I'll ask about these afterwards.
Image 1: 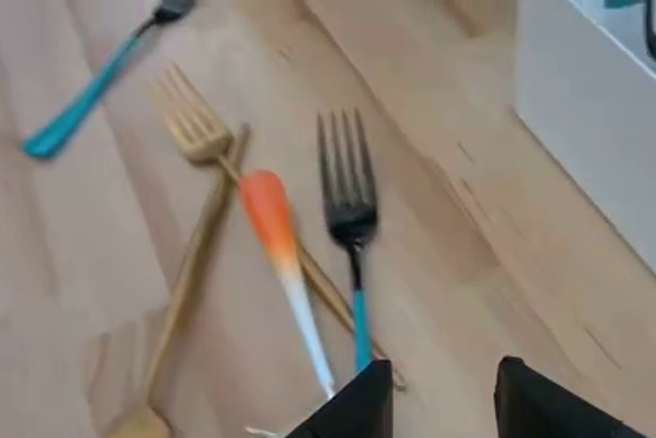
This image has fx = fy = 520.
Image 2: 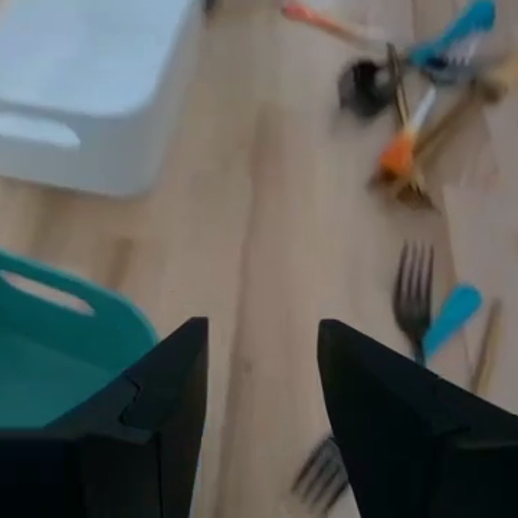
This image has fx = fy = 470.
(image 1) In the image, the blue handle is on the left.
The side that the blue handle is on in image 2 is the right.
